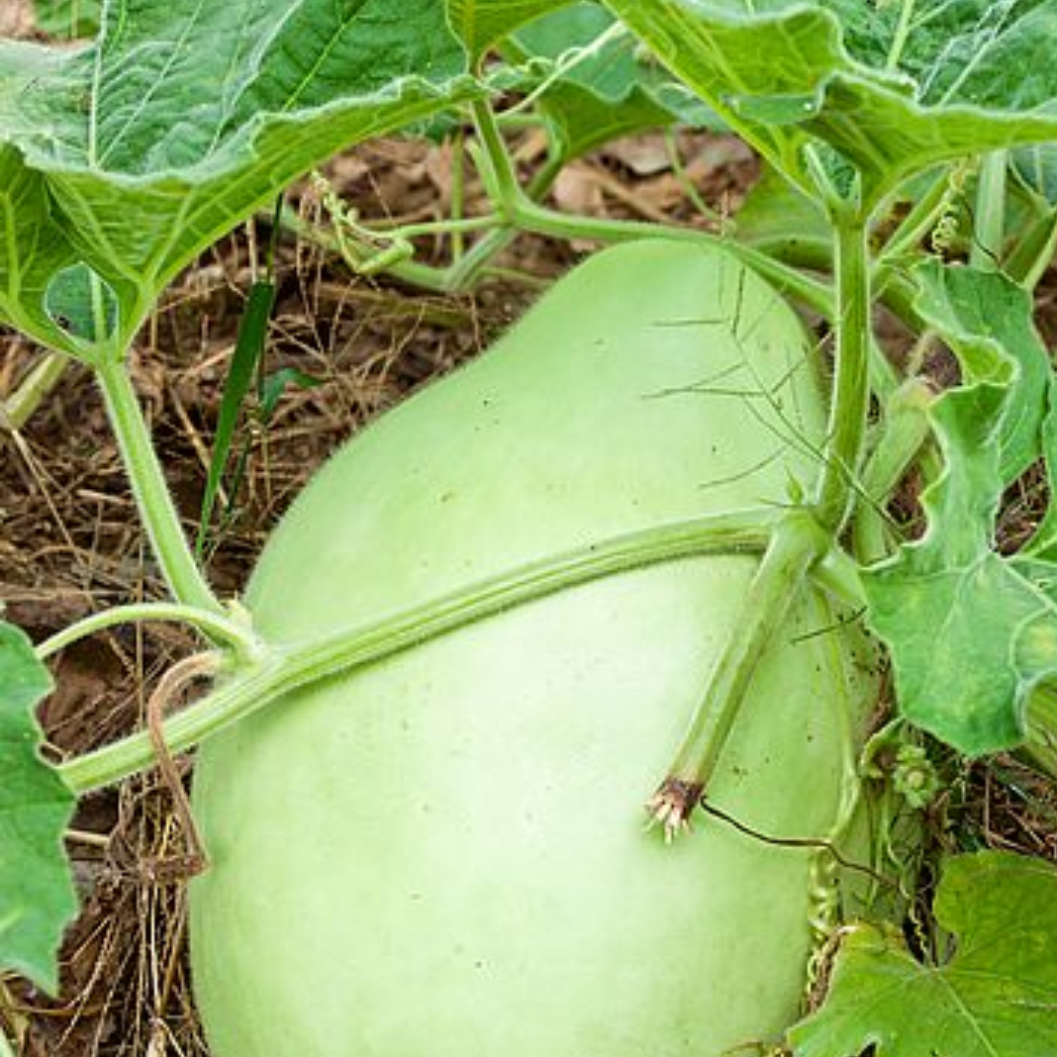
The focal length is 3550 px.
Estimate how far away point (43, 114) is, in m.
0.969
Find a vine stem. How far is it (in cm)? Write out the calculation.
Pixel: (417, 633)
Edge pixels: (60, 770), (779, 515)
Apparent size = √((779 − 60)² + (770 − 515)²) = 763 px
Physical size ≈ 20.9 cm
Distance = focal length × physical size / apparent size = 3550 × 20.9 / 763 = 97.2 cm
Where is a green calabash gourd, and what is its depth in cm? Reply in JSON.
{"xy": [521, 776], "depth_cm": 96.2}
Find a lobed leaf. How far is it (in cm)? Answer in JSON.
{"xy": [1055, 580], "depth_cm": 92.1}
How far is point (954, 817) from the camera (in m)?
1.084
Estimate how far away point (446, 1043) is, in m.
0.962
